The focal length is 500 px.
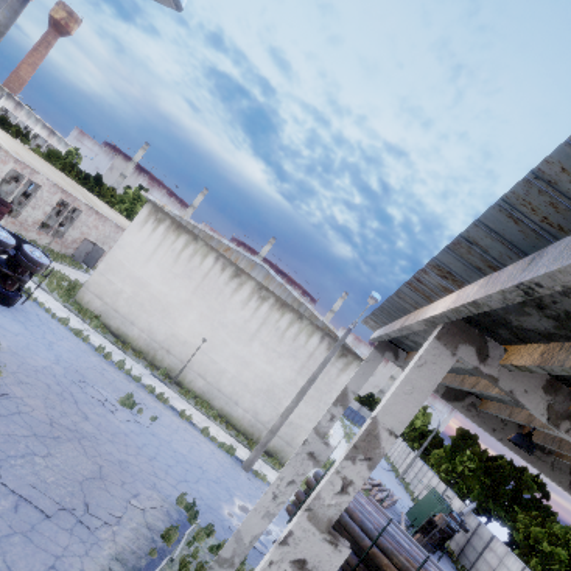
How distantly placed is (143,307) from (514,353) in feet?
89.5

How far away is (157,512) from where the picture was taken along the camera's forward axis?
14218 millimetres

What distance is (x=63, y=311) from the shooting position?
27.9 m

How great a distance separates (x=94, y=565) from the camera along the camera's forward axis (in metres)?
10.3

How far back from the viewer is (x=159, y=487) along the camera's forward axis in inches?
621

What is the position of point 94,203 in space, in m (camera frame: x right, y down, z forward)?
(-18.23, -7.56, 49.21)

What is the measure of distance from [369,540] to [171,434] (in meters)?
10.9

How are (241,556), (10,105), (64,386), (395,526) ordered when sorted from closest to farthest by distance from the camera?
(241,556)
(395,526)
(64,386)
(10,105)

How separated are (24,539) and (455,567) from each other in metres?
35.1

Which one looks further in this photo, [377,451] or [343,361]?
[343,361]

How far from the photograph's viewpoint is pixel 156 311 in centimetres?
3047

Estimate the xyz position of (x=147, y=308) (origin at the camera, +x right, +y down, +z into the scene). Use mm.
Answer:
(-8390, 1585, 30534)

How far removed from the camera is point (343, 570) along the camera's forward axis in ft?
44.1

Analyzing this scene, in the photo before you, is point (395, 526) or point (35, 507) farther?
point (395, 526)

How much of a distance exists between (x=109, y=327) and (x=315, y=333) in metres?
12.5

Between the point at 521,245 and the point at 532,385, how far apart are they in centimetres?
321

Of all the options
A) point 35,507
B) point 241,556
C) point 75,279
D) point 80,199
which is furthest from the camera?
point 80,199

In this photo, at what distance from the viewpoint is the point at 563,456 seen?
11.8 metres

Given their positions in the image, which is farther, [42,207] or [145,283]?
[42,207]

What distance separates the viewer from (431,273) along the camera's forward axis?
5.39m

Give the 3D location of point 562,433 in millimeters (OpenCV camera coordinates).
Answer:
(3425, 1845, 5896)

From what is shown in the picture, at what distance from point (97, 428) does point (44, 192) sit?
27432 millimetres

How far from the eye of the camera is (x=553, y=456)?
40.2ft
